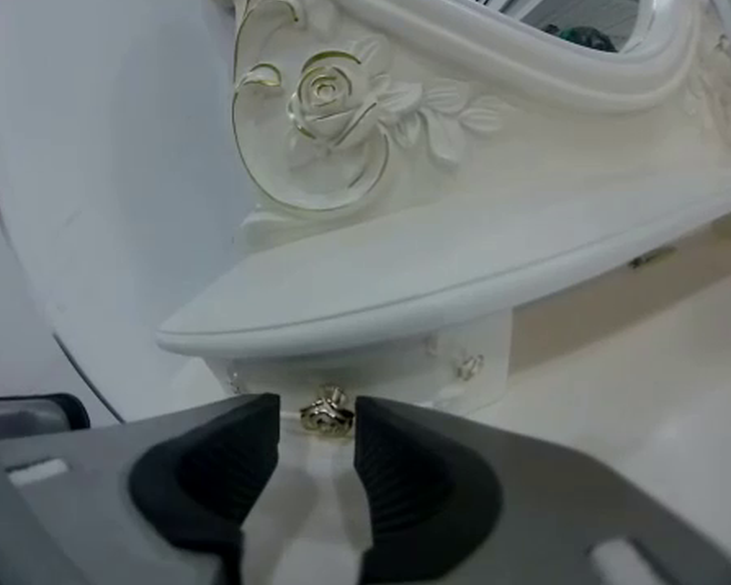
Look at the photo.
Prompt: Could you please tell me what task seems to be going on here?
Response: The gripper seems to be reaching for an ornate metal handle on a white piece of furniture.

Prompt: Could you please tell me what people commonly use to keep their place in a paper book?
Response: A bookmark

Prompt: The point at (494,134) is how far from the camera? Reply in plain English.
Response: Looks like 16.0 cm.

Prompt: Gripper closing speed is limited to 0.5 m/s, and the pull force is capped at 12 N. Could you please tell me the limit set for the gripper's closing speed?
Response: The gripper's closing speed is limited to 0.5 m/s.

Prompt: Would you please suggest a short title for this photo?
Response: Gripper at an ornate white vanity

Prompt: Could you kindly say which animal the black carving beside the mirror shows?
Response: It's a pale carved rose, not a black animal.

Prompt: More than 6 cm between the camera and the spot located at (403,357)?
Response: yes

